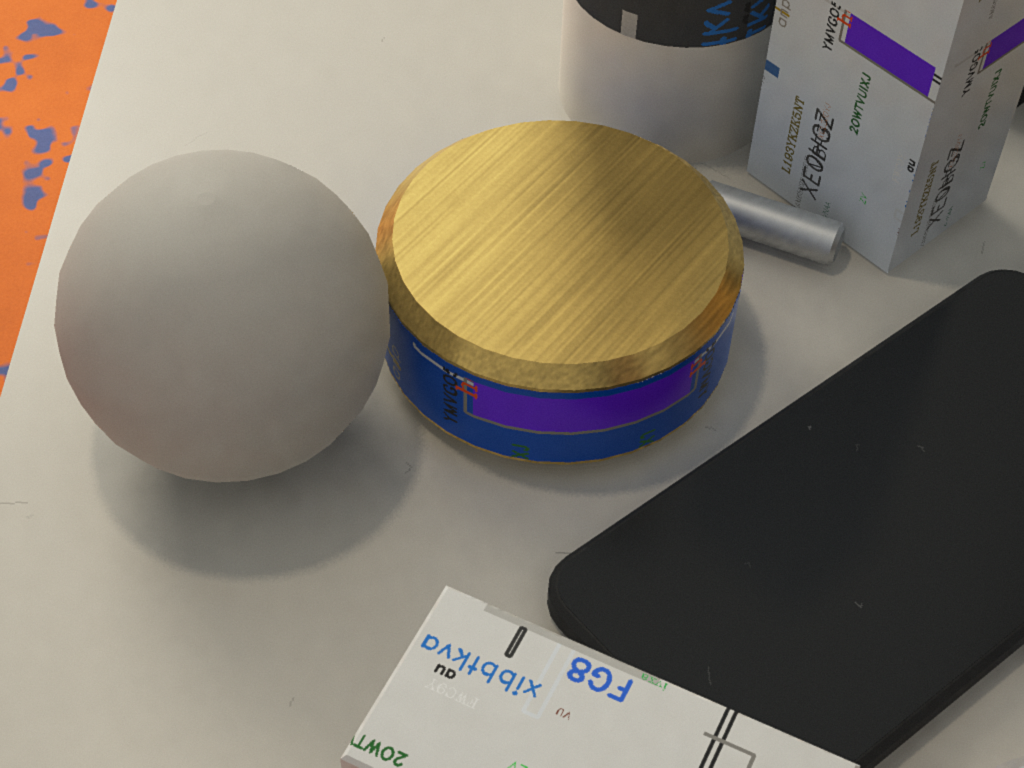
Prompt: If you stretched a string from pixel x=190, y=297 straight to the ball at x=222, y=316, how long would it be (inches)? Number only.
Response: 0.3

Prompt: Could you estimate how far pixel x=190, y=297 is from the camera (inches)? Number only.
Response: 13.3

Prompt: From the camera's point of view, is the ball at x=222, y=316 or pixel x=831, y=179 farther away?
Response: pixel x=831, y=179

Prompt: Work out how far the can at x=559, y=290 is from the camera's viewpoint. Give it in inches. Number only.
Response: 15.1

Prompt: Which has the larger depth value, pixel x=809, y=546 or pixel x=703, y=163?
Response: pixel x=703, y=163

Prompt: What's the distance to pixel x=468, y=471 from the camera position (inches)? Number only.
Response: 15.5

Prompt: For this image, determine the depth of pixel x=203, y=407. Give it in inches. Number only.
Response: 13.5

